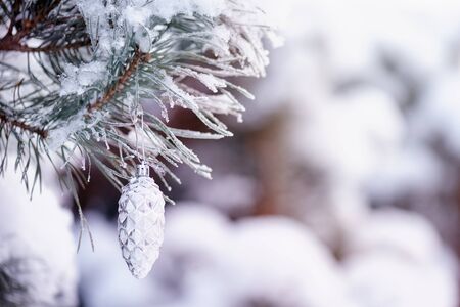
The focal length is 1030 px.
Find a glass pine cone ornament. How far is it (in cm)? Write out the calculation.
Location: (141, 222)
Edges: (139, 277), (142, 164)
Size in the image = √((142 - 139)² + (277 - 164)²) = 113 px
True size ≈ 8.3 cm
Distance = focal length × true size / size in the image = 1030 × 8.3 / 113 = 75.7 cm
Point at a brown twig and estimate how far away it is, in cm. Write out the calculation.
Location: (120, 82)
Edges: (90, 113), (145, 53)
Size in the image = √((145 - 90)² + (113 - 53)²) = 81 px
True size ≈ 6.0 cm
Distance = focal length × true size / size in the image = 1030 × 6.0 / 81 = 76.3 cm
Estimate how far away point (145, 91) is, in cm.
78.1
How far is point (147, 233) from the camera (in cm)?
74.8
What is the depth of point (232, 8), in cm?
81.4
